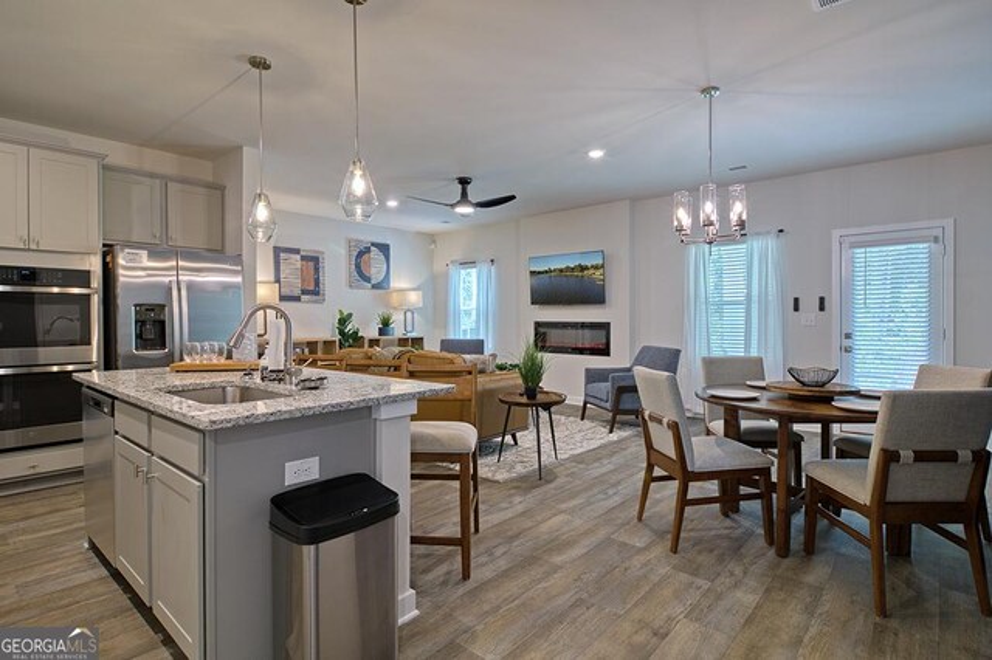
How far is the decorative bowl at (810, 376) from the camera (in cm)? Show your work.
Opposite edges: (787, 372), (838, 372)
Actual span ~ 30.9 cm
Span in pixels = 838 - 787 = 51 px
Focal length ~ 520 px
Distance from the camera = focal length * actual span / span in pixels = 520 * 30.9 / 51 = 315.1 cm
